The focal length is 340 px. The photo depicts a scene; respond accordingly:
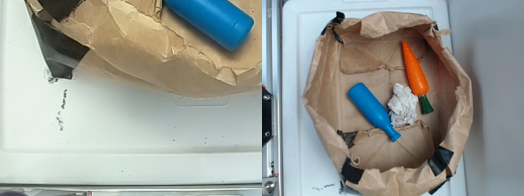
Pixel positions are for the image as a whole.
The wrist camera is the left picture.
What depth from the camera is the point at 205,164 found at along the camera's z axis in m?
0.280

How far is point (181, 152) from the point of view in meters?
0.283

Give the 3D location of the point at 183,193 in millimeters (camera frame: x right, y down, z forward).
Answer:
(44, 81, 282)

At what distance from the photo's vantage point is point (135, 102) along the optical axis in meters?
0.290

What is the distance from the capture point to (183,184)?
0.923ft

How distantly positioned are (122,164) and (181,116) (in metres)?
0.064

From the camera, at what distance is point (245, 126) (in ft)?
0.921

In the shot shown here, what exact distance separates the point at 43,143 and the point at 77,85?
2.26 inches

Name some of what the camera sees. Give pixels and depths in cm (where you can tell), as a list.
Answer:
- white tray (202, 141): 28.3 cm
- blue plastic bottle (194, 3): 27.0 cm
- crumpled brown paper bag (184, 66)

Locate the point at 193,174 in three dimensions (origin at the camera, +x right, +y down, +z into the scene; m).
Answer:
(0.053, 0.065, 0.280)

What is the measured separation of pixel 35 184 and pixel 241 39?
0.214 metres

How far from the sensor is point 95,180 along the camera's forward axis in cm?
28.7

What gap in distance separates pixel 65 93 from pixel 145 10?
10.2 cm

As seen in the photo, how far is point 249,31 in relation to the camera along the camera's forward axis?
267 millimetres

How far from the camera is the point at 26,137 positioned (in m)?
0.295
